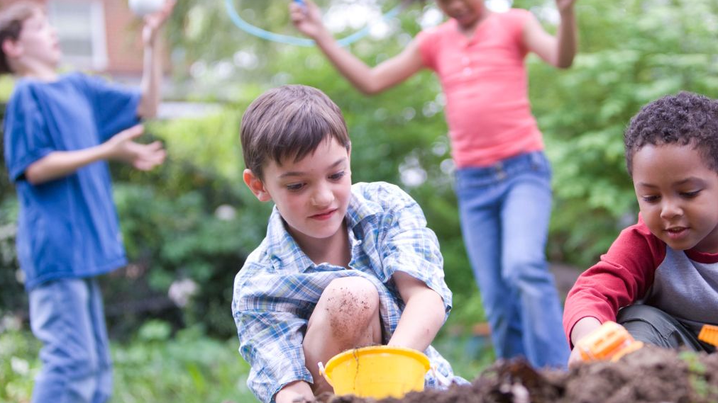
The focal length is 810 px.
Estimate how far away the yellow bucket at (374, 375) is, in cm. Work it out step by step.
Opposite edges: (319, 374), (430, 365)
Physical span: about 25.6 cm
Span in pixels = sqrt((430 - 319)^2 + (374 - 365)^2) = 111 px
Depth = focal length * physical span / span in pixels = 810 * 25.6 / 111 = 186.8 cm
